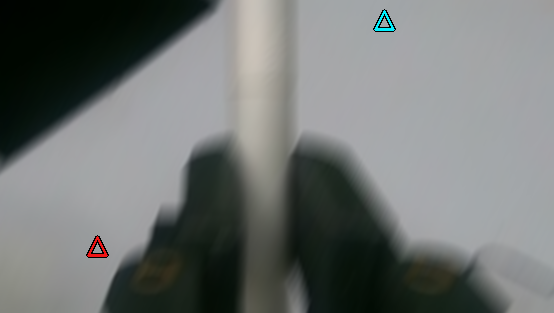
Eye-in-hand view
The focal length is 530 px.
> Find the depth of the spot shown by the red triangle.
About 33.9 cm.
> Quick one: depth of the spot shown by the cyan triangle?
About 45.2 cm.
